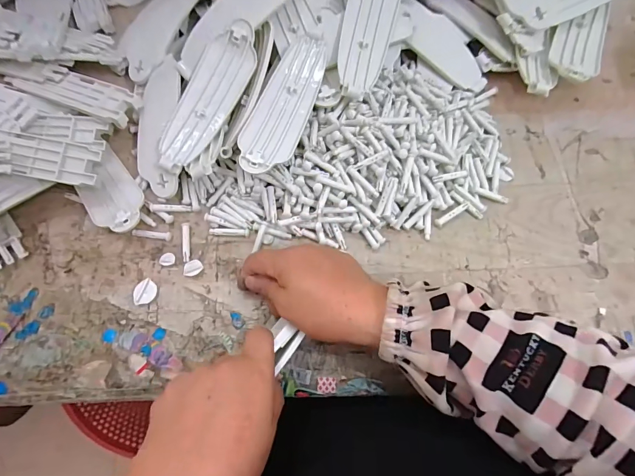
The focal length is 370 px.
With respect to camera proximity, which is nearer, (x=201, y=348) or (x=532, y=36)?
(x=201, y=348)

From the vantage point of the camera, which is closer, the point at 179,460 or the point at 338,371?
the point at 179,460

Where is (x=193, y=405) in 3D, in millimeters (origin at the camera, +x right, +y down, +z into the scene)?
(-76, 103, 225)

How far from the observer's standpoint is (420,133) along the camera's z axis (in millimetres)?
363

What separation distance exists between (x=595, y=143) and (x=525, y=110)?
0.266ft

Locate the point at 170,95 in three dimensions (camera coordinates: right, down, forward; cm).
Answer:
(-15.3, -14.8, 38.1)

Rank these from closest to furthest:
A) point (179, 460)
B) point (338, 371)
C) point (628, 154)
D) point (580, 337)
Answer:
point (179, 460) < point (580, 337) < point (338, 371) < point (628, 154)

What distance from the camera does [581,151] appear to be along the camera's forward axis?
0.394 meters

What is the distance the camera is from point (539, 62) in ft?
1.312

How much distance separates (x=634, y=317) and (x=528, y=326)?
0.180 m

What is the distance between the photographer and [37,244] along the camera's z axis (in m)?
0.367

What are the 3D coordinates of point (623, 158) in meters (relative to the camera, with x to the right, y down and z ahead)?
(0.327, -0.085, 0.392)

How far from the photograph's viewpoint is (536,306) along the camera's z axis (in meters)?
0.334

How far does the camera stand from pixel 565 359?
8.49 inches

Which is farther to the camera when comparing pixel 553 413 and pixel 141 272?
pixel 141 272

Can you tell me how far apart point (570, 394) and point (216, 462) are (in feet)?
0.666

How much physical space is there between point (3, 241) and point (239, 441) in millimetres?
321

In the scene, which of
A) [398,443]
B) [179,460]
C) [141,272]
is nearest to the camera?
[179,460]

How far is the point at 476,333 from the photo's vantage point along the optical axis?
0.760 ft

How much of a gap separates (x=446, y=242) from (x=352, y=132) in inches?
5.54

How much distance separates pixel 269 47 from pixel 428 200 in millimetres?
223

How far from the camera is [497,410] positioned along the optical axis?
227 millimetres

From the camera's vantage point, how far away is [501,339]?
9.01 inches
